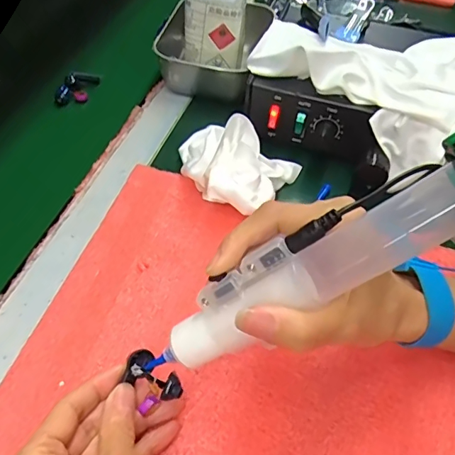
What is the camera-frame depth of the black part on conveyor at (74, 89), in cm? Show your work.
Opposite edges: (86, 73), (61, 107)
Physical size across the line of sight ≈ 4.1 cm
Size in the image = sqrt((86 - 61)^2 + (107 - 73)^2) = 42 px
Focal length ≈ 470 px
Depth = focal length * physical size / size in the image = 470 * 4.1 / 42 = 45.9 cm
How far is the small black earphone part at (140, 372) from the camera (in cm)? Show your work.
Opposite edges: (125, 365), (183, 389)
Physical size across the line of sight ≈ 3.3 cm
Size in the image = sqrt((183 - 125)^2 + (389 - 365)^2) = 63 px
Depth = focal length * physical size / size in the image = 470 * 3.3 / 63 = 24.6 cm
